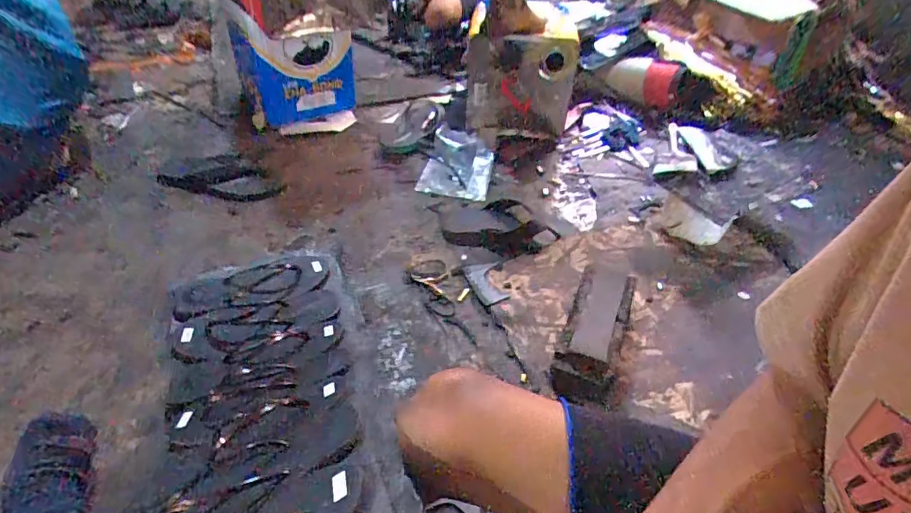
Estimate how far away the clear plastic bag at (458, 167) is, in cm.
115.0
